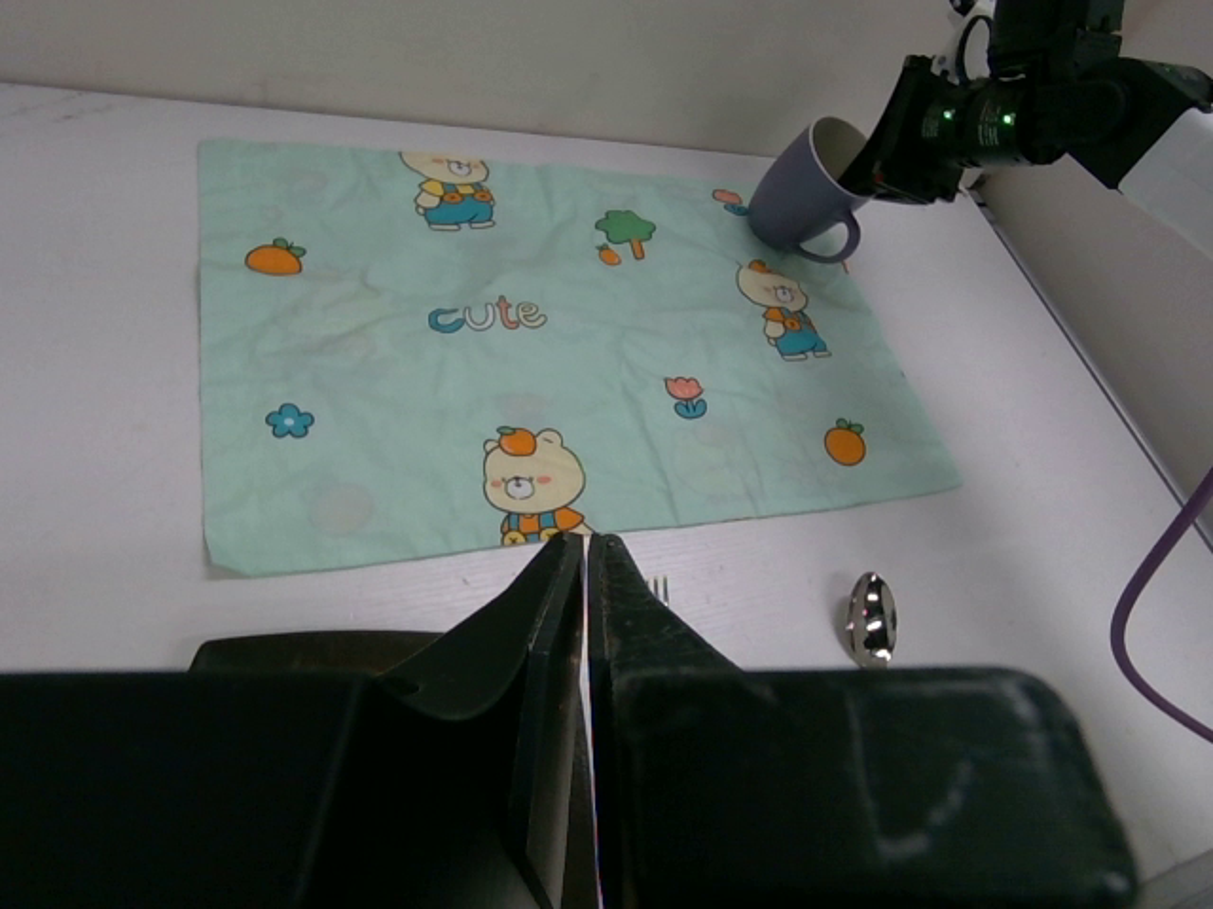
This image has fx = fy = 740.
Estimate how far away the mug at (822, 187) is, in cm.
63.8
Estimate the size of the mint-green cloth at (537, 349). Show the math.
Real size ≈ 54.6 cm
Edge pixels: (202, 358), (882, 340)
Size in the image = √((882 − 202)² + (358 − 340)²) = 680 px
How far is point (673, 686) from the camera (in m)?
0.035
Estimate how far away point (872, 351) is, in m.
0.662
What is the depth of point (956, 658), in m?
0.523
